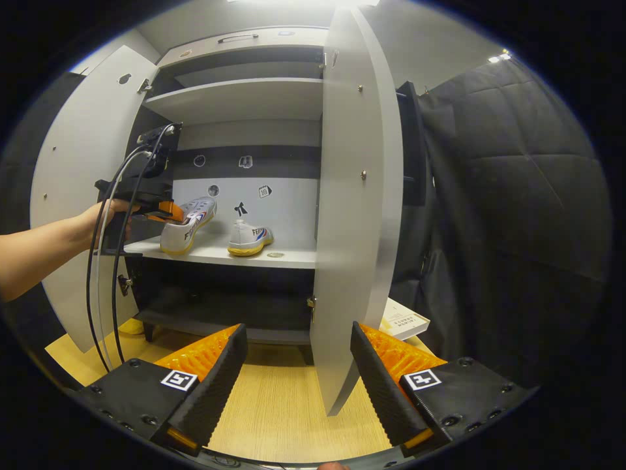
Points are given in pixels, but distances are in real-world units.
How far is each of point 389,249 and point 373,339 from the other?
0.222 feet

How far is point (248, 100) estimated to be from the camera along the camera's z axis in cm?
42.5

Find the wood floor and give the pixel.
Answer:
[279, 417]

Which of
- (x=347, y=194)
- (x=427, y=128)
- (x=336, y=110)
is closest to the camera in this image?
(x=347, y=194)

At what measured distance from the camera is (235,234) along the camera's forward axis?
15.03 inches

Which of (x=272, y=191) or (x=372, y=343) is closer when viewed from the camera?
(x=372, y=343)

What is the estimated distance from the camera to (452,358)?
649 mm

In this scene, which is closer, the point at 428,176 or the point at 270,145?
the point at 270,145

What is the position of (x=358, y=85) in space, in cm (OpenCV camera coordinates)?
(4.5, -15.5, 14.0)

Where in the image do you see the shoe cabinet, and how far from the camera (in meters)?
(247,98), 0.416 meters

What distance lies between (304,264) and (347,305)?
0.21 metres

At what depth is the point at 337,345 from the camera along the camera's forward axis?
0.660 ft

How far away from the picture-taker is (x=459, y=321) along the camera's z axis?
68.4 cm

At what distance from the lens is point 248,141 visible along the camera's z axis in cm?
58.2

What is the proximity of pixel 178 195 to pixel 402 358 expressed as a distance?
0.74m

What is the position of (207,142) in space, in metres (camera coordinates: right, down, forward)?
(-0.343, -0.350, 0.564)

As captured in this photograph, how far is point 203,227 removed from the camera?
24.19 inches

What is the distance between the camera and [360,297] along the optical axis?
155 mm

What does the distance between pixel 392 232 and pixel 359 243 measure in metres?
0.04
